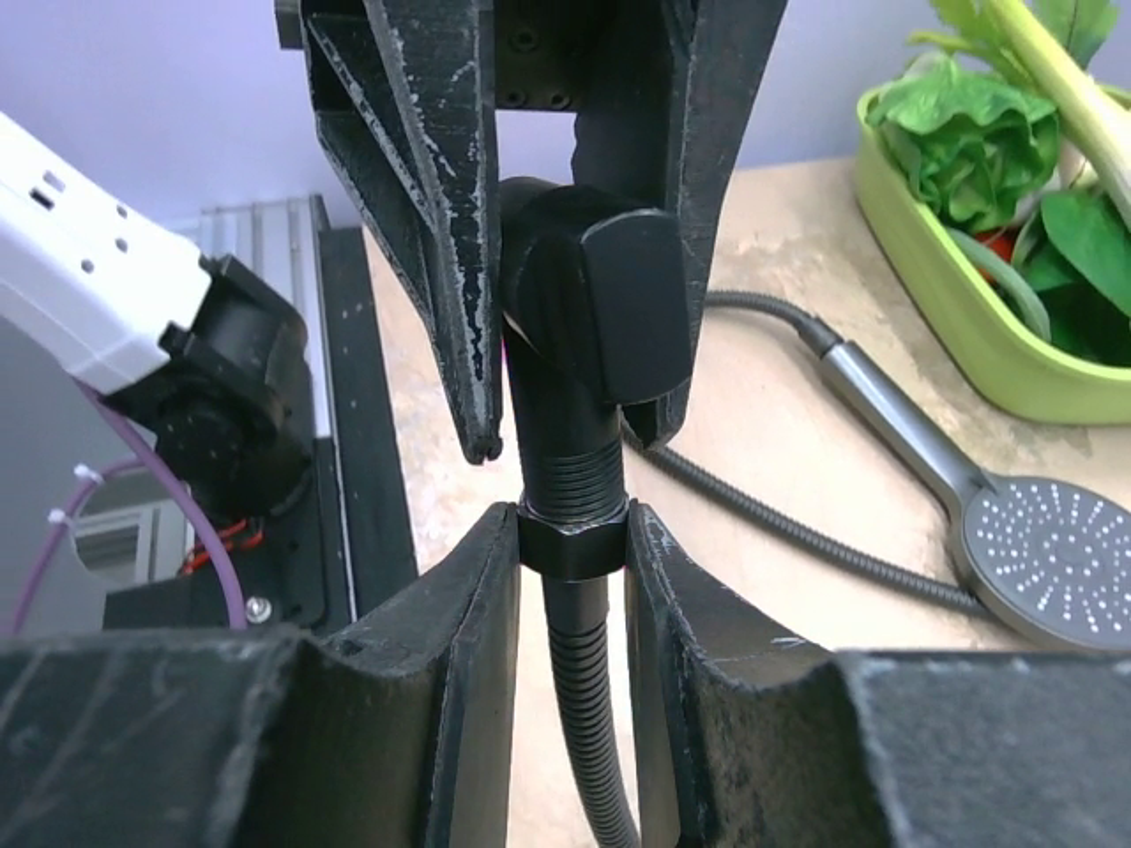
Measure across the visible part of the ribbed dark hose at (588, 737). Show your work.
Actual size: about 1.1 cm
Endpoints: (565, 741), (614, 733)
Apparent size = sqrt((614 - 565)^2 + (741 - 733)^2) = 50 px
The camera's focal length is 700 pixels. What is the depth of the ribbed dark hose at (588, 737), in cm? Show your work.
Distance from the camera = focal length * actual size / apparent size = 700 * 1.1 / 50 = 15.4 cm
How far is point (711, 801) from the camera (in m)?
0.062
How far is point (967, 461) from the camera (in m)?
0.434
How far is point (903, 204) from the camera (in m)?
0.521
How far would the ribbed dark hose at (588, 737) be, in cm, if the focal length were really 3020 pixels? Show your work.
Distance from the camera = focal length * actual size / apparent size = 3020 * 1.1 / 50 = 66.4 cm
